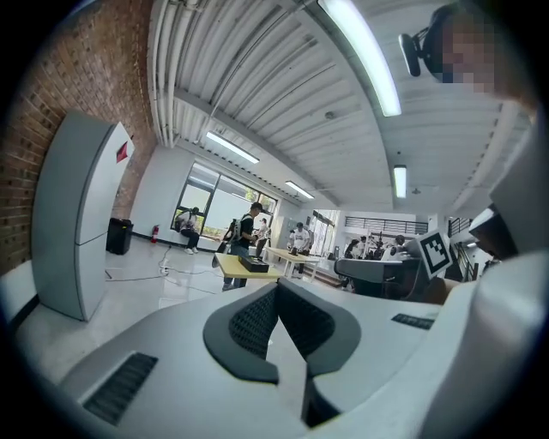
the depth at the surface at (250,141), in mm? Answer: 2209 millimeters
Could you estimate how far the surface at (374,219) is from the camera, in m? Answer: 4.622 meters
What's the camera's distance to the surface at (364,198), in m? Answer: 3.673 meters
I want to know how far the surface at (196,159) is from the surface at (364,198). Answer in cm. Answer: 526.8 centimeters
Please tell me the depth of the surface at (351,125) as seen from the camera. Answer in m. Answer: 1.506 meters
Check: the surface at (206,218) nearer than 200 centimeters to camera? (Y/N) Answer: N
